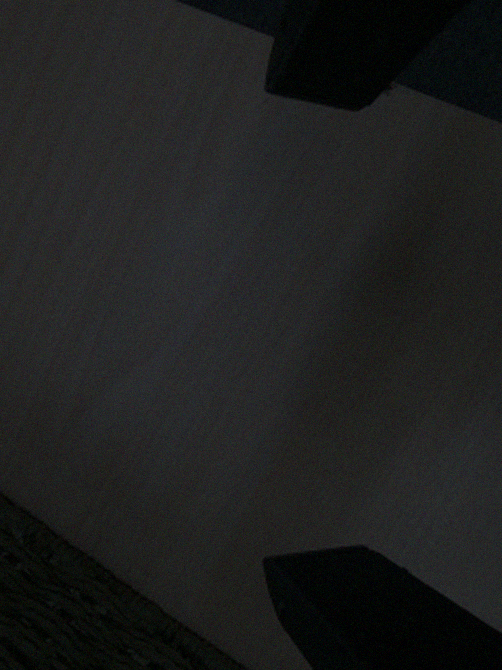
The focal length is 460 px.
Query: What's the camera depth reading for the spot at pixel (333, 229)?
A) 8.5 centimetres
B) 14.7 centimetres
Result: B) 14.7 centimetres
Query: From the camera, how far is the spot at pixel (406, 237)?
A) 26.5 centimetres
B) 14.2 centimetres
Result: B) 14.2 centimetres
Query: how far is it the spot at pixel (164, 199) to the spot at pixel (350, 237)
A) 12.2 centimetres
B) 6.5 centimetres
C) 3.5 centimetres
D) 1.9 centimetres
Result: B) 6.5 centimetres
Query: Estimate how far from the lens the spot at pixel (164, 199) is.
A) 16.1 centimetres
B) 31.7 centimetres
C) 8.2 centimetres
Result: A) 16.1 centimetres
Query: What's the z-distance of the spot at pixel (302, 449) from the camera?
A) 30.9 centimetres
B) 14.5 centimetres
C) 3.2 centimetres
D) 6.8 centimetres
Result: B) 14.5 centimetres
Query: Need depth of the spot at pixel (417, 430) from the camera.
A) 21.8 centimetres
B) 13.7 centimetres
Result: B) 13.7 centimetres
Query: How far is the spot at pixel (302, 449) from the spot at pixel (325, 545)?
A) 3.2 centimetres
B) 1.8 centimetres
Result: A) 3.2 centimetres
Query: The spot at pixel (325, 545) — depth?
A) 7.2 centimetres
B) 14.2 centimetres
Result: B) 14.2 centimetres
